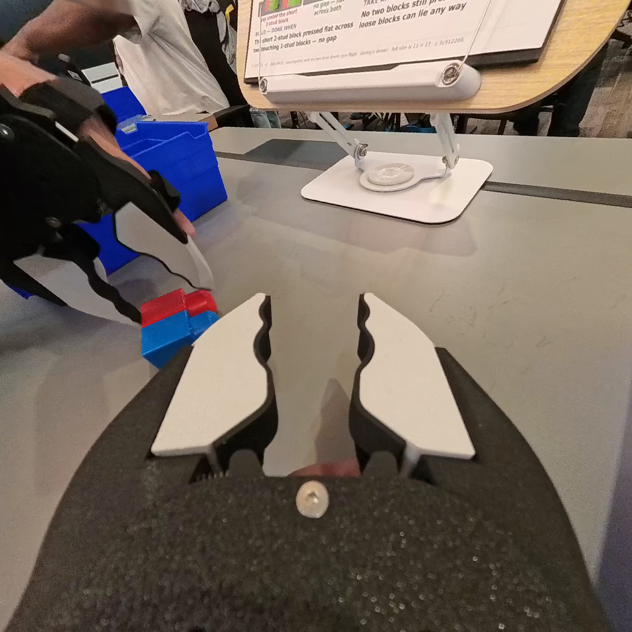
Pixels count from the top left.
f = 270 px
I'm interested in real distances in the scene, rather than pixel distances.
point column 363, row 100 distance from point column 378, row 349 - 24.9 cm
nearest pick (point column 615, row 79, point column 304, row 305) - point column 304, row 305
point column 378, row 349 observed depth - 9.1 cm
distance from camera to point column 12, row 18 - 225.6 cm
